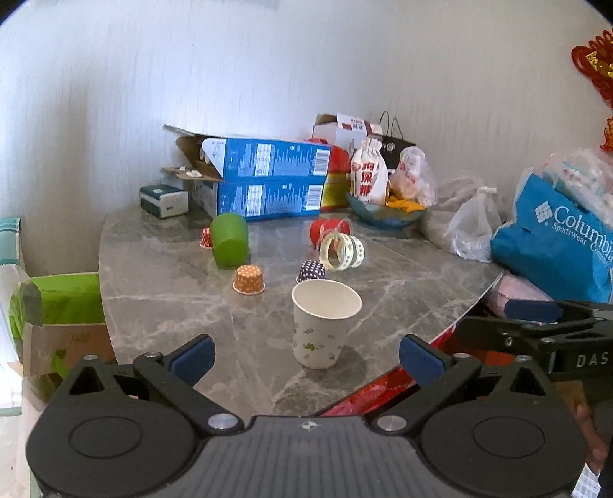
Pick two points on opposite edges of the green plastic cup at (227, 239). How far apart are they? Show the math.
True size ~ 6.3 cm
Edge pixels: (211, 240), (248, 239)
Size in pixels = sqrt((248 - 211)**2 + (240 - 239)**2) = 37 px
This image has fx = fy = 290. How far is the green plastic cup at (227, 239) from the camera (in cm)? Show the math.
Depth = focal length * true size / size in pixels = 290 * 6.3 / 37 = 49.4 cm
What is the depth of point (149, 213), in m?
0.68
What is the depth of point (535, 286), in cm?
57.1
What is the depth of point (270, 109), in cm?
84.3
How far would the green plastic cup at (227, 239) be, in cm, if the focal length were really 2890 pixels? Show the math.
Depth = focal length * true size / size in pixels = 2890 * 6.3 / 37 = 492.1 cm
